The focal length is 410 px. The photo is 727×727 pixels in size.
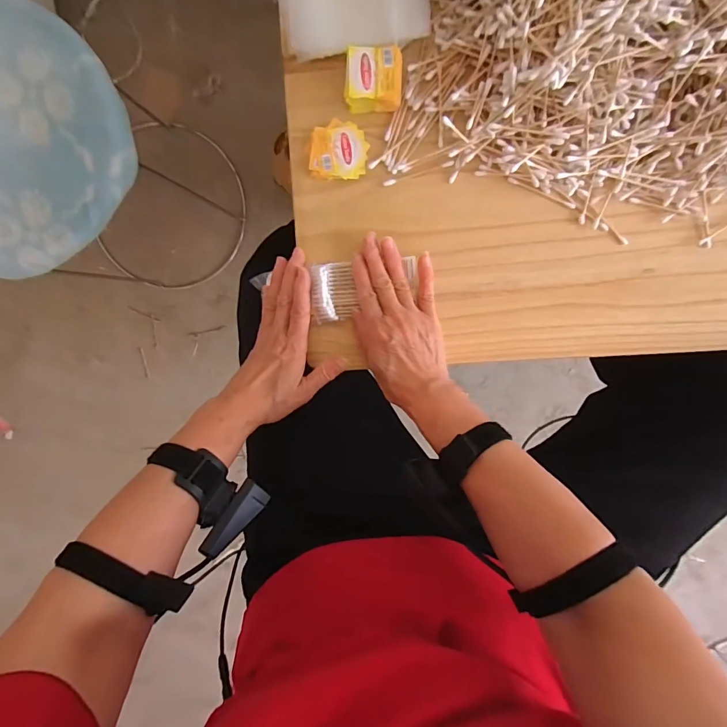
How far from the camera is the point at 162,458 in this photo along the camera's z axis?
1.119 ft

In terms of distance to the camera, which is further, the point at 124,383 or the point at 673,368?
the point at 124,383

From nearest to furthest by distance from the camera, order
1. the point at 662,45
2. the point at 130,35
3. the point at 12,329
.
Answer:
the point at 662,45, the point at 130,35, the point at 12,329

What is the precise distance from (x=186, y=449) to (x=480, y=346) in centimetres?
29.1

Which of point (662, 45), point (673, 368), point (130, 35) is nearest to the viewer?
point (662, 45)

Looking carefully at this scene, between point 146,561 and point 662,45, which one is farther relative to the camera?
point 662,45

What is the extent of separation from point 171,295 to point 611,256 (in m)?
0.836

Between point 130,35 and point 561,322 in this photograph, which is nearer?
point 561,322

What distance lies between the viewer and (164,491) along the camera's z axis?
1.046 ft

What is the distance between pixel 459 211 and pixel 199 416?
312 mm

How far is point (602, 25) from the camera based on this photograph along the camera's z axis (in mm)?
312

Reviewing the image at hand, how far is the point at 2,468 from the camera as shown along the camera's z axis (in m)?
1.017

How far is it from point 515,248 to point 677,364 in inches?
9.73

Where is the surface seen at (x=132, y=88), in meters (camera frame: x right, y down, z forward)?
(-0.453, -0.539, 0.801)

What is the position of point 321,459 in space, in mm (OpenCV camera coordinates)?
(-52, 118, 504)

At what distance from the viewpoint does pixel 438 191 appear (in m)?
0.397

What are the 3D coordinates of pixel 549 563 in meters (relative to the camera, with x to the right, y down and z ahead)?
(0.122, 0.131, 0.268)

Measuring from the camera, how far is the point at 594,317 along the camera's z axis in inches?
15.92

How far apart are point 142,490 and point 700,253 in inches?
21.41

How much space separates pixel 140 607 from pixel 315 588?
0.137 metres

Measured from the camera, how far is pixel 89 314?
36.71 inches

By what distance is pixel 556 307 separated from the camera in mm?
406

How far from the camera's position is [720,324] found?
0.412 m
